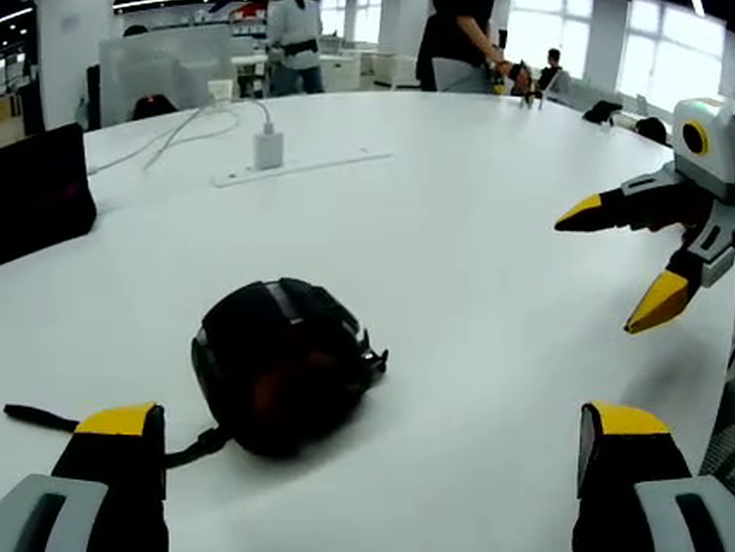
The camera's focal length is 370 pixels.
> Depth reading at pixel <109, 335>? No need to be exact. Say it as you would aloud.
Twenty-four centimetres
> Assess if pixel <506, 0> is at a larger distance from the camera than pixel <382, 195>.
Yes
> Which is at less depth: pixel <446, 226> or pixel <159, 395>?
Pixel <159, 395>
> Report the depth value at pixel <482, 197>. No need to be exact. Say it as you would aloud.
Fifty centimetres
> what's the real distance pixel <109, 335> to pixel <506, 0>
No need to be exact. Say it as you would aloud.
Seven hundred fifty-nine centimetres
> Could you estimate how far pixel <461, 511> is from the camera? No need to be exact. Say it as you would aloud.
Seventeen centimetres
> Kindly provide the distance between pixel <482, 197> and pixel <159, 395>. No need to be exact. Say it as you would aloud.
Forty-six centimetres
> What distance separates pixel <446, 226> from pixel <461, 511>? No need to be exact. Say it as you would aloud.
Thirty-one centimetres
